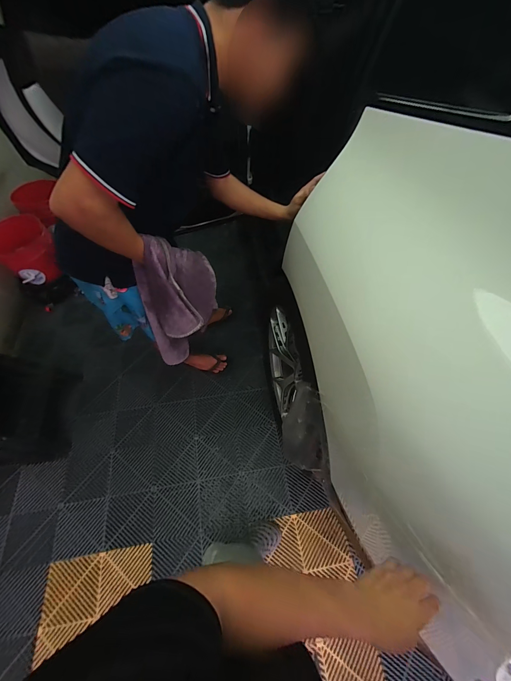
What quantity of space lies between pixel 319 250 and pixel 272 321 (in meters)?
0.56

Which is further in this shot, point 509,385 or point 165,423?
point 165,423

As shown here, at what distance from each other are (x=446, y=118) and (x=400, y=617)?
0.80m

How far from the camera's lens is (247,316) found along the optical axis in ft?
5.51

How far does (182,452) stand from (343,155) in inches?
50.08

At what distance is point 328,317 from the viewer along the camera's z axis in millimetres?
640

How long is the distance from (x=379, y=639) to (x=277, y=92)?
3.654 feet

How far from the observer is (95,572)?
1110 millimetres

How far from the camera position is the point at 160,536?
3.795 feet

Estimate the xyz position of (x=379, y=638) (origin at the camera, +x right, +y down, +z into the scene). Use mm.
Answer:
(162, 389, 373)

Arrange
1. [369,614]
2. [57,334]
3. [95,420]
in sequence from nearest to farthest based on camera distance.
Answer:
[369,614] < [95,420] < [57,334]

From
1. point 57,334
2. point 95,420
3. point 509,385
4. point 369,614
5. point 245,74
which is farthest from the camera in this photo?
point 57,334

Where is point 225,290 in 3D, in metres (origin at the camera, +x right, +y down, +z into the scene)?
(-0.180, -0.304, 1.741)

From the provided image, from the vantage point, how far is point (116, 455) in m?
1.31

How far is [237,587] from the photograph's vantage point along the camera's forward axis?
33.6 cm

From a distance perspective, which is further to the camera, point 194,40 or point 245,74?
point 245,74

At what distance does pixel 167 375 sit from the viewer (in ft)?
4.84

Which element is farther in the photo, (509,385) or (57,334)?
(57,334)

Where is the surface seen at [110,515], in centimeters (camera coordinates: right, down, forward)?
(-61.4, 74.1, 121.0)

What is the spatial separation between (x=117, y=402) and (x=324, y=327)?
1.20 meters

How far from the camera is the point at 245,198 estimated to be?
2.910 ft

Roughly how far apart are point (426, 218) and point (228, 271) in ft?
4.33

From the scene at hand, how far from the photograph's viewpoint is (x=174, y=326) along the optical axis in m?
0.84
